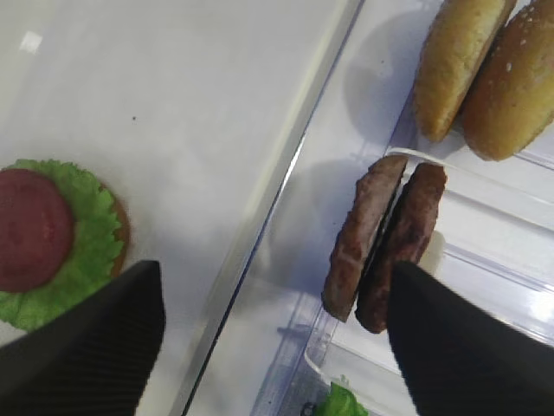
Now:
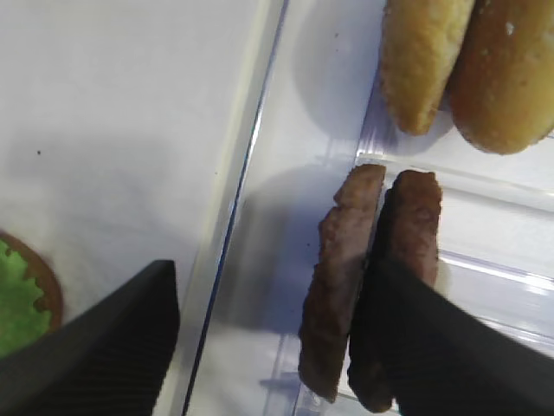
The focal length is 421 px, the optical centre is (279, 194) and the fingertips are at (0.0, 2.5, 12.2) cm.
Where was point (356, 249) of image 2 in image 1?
[381, 200]
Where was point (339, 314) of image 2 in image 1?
[363, 242]
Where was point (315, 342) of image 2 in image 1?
[341, 263]
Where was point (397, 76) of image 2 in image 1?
[426, 90]
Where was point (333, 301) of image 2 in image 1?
[360, 232]
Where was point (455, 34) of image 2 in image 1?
[470, 63]
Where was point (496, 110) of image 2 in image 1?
[493, 123]
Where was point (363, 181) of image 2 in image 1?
[391, 161]
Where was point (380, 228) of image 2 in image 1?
[400, 201]
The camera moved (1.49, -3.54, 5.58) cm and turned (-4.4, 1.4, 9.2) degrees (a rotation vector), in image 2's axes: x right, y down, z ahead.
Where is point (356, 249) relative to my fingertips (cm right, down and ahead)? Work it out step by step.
In image 1: (381, 200)
Lens distortion: small
Corrected for the turn = (381, 200) rotated by (4.4, -1.4, -9.2) degrees = (368, 152)
Shift in y = 152 - 249 = -97 px
Pixels from centre = 152 - 194 = -42 px
Depth = (focal length * move down - pixels from centre * move ahead) / shift = (421 * (-3.54) - (-42) * 5.58) / (-97) = (-1490.34 - (-234.36)) / (-97) = -1255.98 / (-97) = 12.9 cm
Right of the camera = (x - centre x) * depth / focal length = (356 - 279) * 12.9 / 421 = 2.4 cm
Down from the camera = (y - centre y) * depth / focal length = (249 - 194) * 12.9 / 421 = 1.7 cm
From the fingertips = (right, down, depth) - fingertips = (2.4, 1.7, 12.9) - (0.0, 2.5, 12.2) = (2.4, -0.8, 0.7) cm
Is that point where the fingertips would close? maybe
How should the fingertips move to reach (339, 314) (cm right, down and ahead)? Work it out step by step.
In image 1: (363, 242)
Lens distortion: small
Corrected for the turn = (363, 242) rotated by (4.4, -1.4, -9.2) degrees = (356, 196)
Shift in y = 196 - 314 = -118 px
Pixels from centre = 196 - 194 = 2 px
Depth = (focal length * move down - pixels from centre * move ahead) / shift = (421 * (-3.54) - 2 * 5.58) / (-118) = (-1490.34 - 11.16) / (-118) = -1501.5 / (-118) = 12.7 cm
Right of the camera = (x - centre x) * depth / focal length = (339 - 279) * 12.7 / 421 = 1.8 cm
Down from the camera = (y - centre y) * depth / focal length = (314 - 194) * 12.7 / 421 = 3.6 cm
From the fingertips = (right, down, depth) - fingertips = (1.8, 3.6, 12.7) - (0.0, 2.5, 12.2) = (1.8, 1.1, 0.5) cm
Is that point where the fingertips would close? maybe
